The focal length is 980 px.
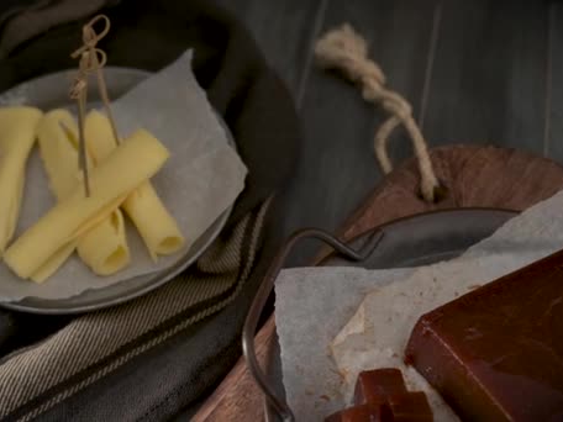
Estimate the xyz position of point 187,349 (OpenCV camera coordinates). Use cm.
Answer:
(-6, 10, 67)

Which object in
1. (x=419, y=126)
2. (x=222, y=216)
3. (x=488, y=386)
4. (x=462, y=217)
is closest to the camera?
(x=488, y=386)

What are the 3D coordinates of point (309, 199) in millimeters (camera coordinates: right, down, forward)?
(25, -10, 872)

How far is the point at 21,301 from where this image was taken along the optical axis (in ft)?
2.23

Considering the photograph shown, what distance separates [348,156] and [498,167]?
253 mm

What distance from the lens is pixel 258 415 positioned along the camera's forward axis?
0.56 m

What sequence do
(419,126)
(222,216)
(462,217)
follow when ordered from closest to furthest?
1. (462,217)
2. (222,216)
3. (419,126)

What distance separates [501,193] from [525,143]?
0.28 m

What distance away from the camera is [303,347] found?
21.6 inches

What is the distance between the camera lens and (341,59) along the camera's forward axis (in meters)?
0.94

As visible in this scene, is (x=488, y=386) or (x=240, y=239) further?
(x=240, y=239)

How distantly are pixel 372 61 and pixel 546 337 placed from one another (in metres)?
0.53

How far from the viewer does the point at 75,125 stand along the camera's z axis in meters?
0.76

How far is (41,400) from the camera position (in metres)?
0.65

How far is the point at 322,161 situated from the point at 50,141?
0.26 meters

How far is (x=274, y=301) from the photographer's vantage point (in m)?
0.60

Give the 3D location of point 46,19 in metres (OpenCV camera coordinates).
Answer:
(-0.20, -0.17, 0.84)

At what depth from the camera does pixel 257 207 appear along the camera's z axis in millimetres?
741

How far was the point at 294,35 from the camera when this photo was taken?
1.01m

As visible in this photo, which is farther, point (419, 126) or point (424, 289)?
point (419, 126)

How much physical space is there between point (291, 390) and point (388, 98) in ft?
1.21

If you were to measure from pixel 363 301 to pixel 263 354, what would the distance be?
68mm
